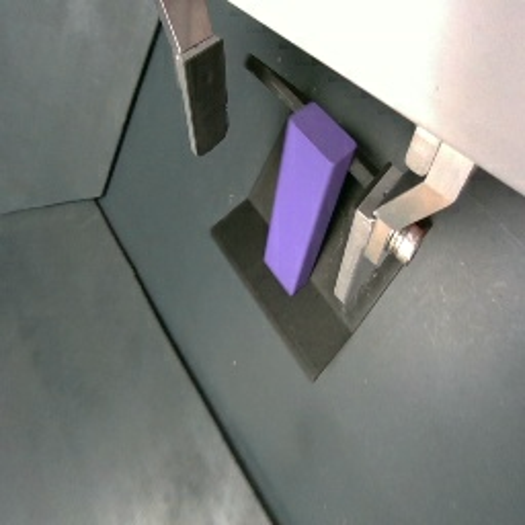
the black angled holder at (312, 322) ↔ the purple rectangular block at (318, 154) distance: 0.10 metres.
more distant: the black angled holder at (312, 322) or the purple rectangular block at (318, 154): The black angled holder.
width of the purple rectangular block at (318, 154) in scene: 0.03 metres.
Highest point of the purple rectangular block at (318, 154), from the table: 0.08 metres.
